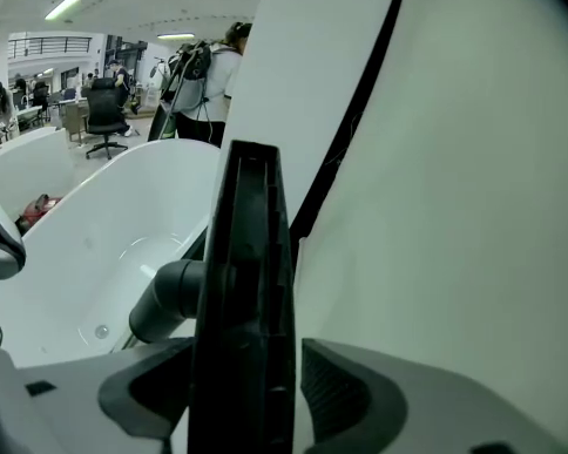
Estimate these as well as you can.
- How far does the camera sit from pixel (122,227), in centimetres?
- It's 70 centimetres away.
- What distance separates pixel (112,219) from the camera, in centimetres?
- About 64 centimetres.
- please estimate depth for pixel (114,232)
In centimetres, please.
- Pixel (114,232) sits about 65 centimetres away.
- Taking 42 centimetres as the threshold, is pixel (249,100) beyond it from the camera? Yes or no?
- No
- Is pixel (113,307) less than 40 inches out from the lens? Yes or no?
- Yes
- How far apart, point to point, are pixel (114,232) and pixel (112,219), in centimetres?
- It's about 7 centimetres.
